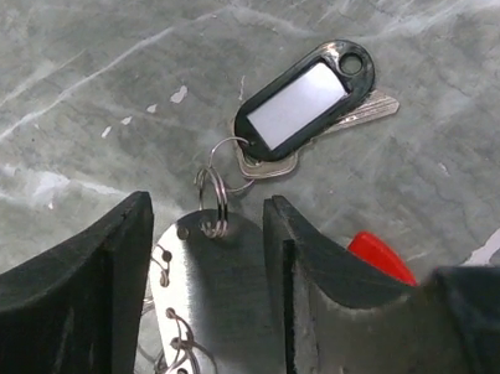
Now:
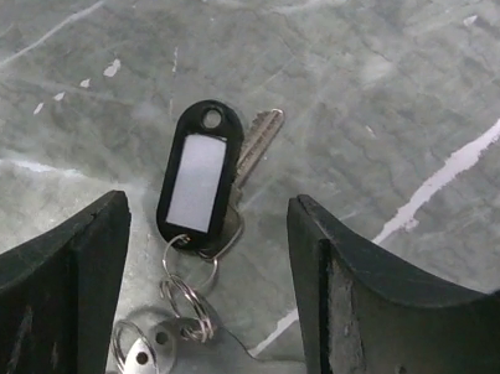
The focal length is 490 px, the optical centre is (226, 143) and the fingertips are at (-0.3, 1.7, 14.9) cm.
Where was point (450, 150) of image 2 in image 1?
out of view
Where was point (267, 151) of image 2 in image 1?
[333, 185]
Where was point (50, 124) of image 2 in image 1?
[116, 147]
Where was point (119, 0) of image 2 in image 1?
[188, 27]
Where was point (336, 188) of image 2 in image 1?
[405, 227]
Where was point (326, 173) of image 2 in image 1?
[395, 211]
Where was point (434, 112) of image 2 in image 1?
out of view
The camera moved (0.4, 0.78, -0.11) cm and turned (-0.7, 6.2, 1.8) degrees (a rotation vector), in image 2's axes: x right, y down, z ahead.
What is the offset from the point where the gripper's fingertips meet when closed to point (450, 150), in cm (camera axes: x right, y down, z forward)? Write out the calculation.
In image 1: out of view, so can't triangulate
Estimated depth ≈ 14.6 cm
Right of the camera = (x - centre x) × depth / focal length = (450 - 226) × 14.6 / 490 = 6.7 cm
Down from the camera = (y - centre y) × depth / focal length = (150 - 143) × 14.6 / 490 = 0.2 cm
From the fingertips = (right, down, depth) - fingertips = (6.7, 0.2, 14.6) - (-0.3, 1.7, 14.9) = (7.0, -1.5, -0.3) cm
Between the fingers? no
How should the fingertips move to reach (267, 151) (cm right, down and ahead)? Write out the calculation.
In image 1: (333, 185)
Lens distortion: small
Corrected for the turn = (333, 185) rotated by (0.7, -6.2, -1.8) degrees = (280, 176)
Shift in y = 176 - 151 = 25 px
Pixels from centre = 176 - 143 = 33 px
Depth = (focal length × move down - pixels from centre × move ahead) / shift = (490 × 0.78 - 33 × (-0.11)) / 25 = (382.2 - (-3.63)) / 25 = 385.83 / 25 = 15.4 cm
Right of the camera = (x - centre x) × depth / focal length = (267 - 226) × 15.4 / 490 = 1.3 cm
Down from the camera = (y - centre y) × depth / focal length = (151 - 143) × 15.4 / 490 = 0.3 cm
From the fingertips = (right, down, depth) - fingertips = (1.3, 0.3, 15.4) - (-0.3, 1.7, 14.9) = (1.6, -1.4, 0.5) cm
Between the fingers? maybe
